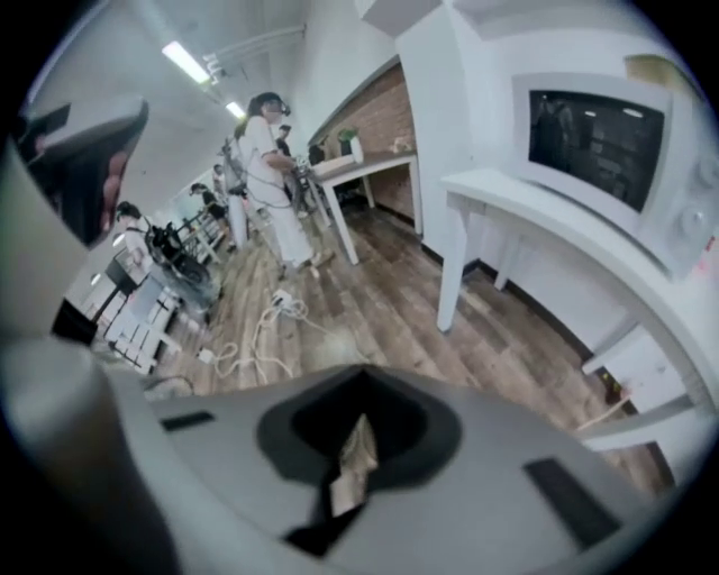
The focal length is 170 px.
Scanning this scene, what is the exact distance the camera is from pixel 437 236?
44.38 inches

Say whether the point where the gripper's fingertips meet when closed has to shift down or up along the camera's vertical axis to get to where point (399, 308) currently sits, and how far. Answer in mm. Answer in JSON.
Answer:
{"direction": "down", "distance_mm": 116}

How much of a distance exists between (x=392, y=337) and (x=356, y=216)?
1.93 metres

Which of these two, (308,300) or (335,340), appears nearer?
(335,340)

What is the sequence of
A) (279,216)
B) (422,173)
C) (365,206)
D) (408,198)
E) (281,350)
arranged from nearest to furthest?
(422,173)
(281,350)
(279,216)
(408,198)
(365,206)

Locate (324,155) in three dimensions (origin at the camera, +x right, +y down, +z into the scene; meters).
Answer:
(-0.834, -2.738, 3.077)

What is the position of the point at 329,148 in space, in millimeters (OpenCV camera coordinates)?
(-675, -2729, 2871)

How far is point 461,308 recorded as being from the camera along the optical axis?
3.086ft

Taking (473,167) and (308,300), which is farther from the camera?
(308,300)

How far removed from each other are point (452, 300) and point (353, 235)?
4.939 feet

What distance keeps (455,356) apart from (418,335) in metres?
0.23

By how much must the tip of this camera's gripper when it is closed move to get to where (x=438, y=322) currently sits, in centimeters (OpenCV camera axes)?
(42.1, 16.9, 75.1)

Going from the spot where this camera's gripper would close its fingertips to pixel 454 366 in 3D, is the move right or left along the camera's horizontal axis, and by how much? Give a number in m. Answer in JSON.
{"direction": "right", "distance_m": 0.464}

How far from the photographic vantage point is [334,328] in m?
1.09

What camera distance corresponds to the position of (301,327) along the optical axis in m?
1.17

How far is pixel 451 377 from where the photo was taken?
0.70 meters

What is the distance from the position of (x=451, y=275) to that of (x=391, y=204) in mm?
1639

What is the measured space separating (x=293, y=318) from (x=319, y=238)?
1.26m

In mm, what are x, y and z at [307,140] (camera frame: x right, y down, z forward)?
(-1667, -4250, 4033)

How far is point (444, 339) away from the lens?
0.84 meters

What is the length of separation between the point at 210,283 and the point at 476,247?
9.887 feet

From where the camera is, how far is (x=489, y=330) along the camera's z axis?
0.79 metres

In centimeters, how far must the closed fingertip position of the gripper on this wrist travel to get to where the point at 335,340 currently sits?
98.2

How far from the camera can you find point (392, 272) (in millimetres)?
1330

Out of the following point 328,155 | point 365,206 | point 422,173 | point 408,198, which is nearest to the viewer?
point 422,173

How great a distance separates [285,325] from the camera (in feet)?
4.00

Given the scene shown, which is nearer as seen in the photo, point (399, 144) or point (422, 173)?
point (422, 173)
